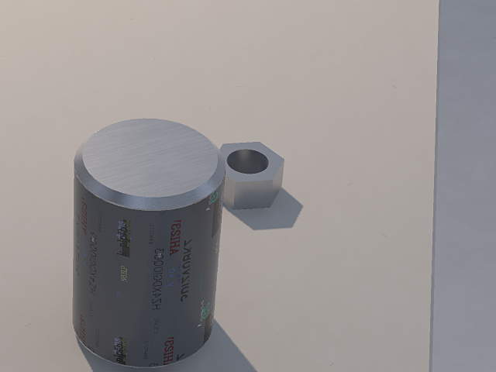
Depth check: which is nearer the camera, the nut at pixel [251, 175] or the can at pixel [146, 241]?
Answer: The can is closer to the camera.
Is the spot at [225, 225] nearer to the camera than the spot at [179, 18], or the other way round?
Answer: The spot at [225, 225], I think.
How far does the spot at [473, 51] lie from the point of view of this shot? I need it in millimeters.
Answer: It's about 2807 millimeters away.
